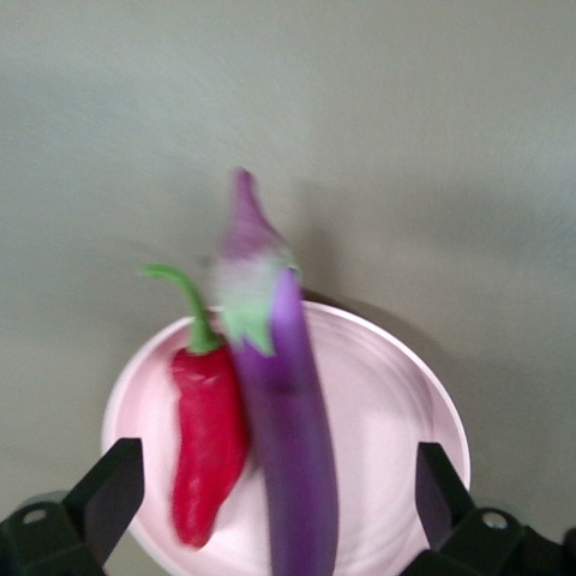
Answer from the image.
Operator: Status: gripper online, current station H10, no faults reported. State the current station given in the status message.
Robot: The current station is H10.
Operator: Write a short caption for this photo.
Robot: Eggplant and red pepper on a pink plate
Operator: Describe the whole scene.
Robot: A long purple eggplant and a red pepper with a green stem lie side by side on a round pink plate. The plate is on a plain grey surface, and two black gripper fingers reach in from the lower corners. The picture is slightly blurry.
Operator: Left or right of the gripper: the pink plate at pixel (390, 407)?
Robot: It's right for the pink plate at pixel (390, 407).
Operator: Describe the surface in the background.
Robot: It is a plain, smooth grey surface with soft shadows on it.
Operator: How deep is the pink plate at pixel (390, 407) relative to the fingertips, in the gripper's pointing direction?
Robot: 8.5 cm forward.
